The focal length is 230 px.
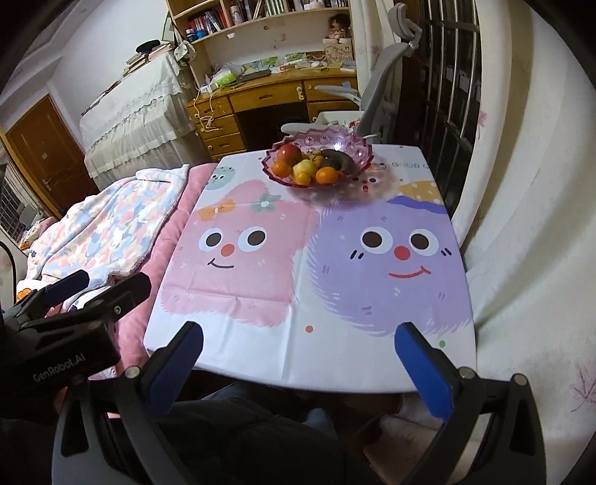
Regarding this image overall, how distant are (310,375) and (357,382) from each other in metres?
0.074

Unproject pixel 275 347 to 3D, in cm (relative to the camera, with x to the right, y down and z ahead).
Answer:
(-3.8, 15.0, 35.4)

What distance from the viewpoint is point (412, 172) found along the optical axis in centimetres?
51.9

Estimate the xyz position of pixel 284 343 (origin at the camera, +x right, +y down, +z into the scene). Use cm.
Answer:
(-2.4, 14.3, 35.6)

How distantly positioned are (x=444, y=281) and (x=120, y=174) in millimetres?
2432

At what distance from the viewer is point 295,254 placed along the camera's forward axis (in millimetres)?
446

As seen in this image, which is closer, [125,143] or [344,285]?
[344,285]

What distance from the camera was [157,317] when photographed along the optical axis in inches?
16.68

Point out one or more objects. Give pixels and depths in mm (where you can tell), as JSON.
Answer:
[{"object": "dark banana", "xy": [337, 159], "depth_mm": 525}, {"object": "yellow fruit", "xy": [304, 167], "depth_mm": 487}, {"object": "red apple", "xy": [288, 152], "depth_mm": 507}, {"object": "purple glass fruit bowl", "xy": [357, 147]}]

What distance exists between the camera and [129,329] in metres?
0.562

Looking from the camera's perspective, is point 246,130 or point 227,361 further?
point 246,130

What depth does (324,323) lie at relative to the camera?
0.363 m

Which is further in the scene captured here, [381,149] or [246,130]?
[246,130]

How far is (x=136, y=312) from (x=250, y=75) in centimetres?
163.5

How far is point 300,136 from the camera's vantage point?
58.6 centimetres

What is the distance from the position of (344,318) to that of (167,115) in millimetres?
1688

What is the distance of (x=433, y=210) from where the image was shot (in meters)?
0.444

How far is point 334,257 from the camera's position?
427 millimetres
